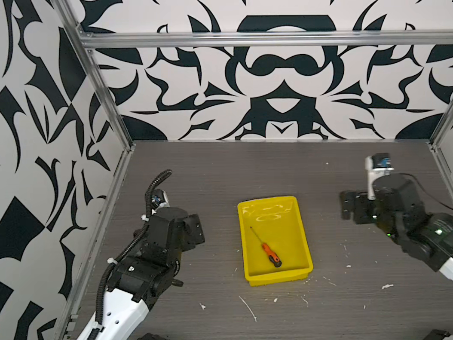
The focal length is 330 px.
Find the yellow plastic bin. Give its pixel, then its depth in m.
(276, 248), 0.946 m
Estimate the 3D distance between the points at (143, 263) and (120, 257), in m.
0.044
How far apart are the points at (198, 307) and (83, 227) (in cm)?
45.7
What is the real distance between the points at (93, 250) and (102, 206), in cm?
16.9
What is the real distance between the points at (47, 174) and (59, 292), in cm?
32.1
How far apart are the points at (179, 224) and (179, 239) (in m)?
0.033
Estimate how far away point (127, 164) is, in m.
1.208
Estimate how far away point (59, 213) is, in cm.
89.4
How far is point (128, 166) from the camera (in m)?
1.203
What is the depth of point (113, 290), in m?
0.505
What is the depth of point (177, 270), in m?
0.604
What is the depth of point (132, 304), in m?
0.492
